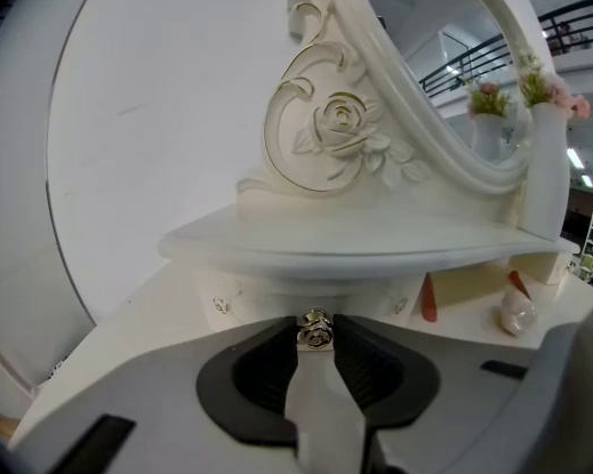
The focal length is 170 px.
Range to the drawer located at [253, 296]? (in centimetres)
It's 10.4 centimetres away.

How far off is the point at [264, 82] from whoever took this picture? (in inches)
Around 6.3 inches.

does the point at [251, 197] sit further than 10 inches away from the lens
no

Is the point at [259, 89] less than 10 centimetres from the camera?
no

